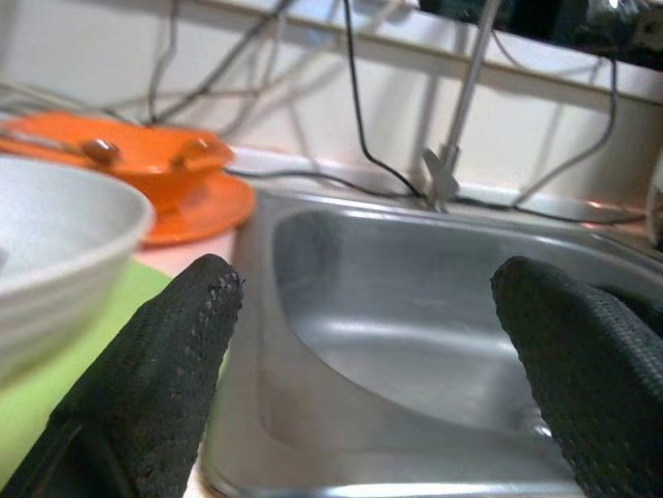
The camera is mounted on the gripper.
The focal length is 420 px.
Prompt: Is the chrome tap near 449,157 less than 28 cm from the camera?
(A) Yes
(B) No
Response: B

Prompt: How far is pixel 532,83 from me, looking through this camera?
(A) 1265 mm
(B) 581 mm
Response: B

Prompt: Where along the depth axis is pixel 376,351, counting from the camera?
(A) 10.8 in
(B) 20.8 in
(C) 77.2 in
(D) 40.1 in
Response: B

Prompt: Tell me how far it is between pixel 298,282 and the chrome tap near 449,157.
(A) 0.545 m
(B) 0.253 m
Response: B

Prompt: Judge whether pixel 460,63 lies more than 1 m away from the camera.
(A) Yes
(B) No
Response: B

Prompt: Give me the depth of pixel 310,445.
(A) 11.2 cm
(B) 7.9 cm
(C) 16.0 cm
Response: C

